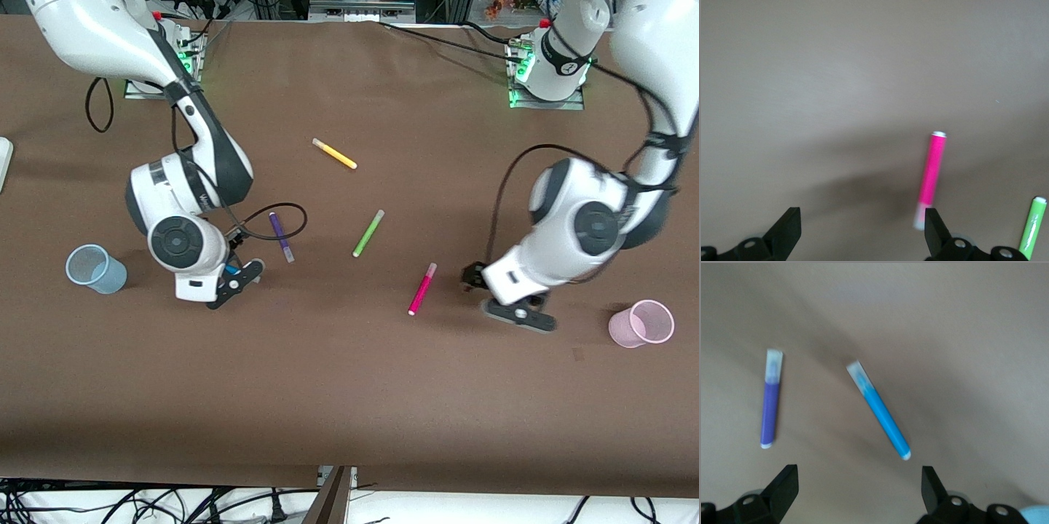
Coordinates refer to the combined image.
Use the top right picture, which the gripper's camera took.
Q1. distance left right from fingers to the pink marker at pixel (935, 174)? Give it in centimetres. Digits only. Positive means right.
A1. 9

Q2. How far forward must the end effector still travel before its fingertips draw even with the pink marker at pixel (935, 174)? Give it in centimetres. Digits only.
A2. 12

